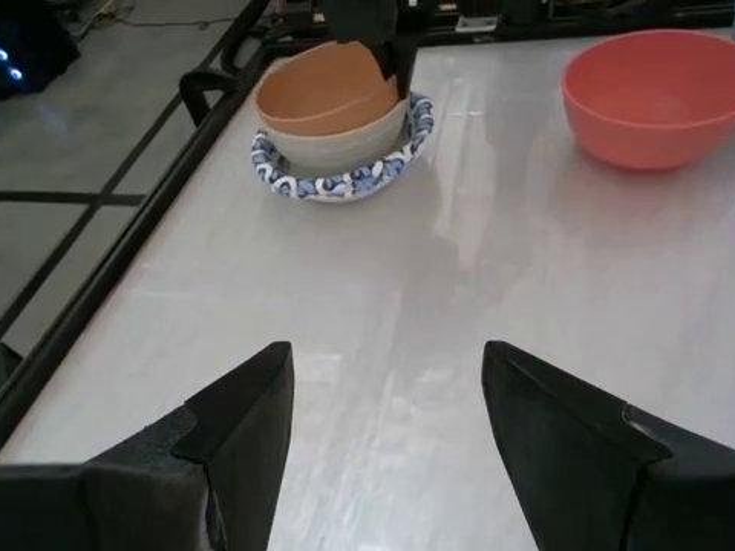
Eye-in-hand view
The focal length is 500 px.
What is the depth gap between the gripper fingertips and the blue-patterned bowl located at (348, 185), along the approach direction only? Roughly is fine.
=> About 39 centimetres.
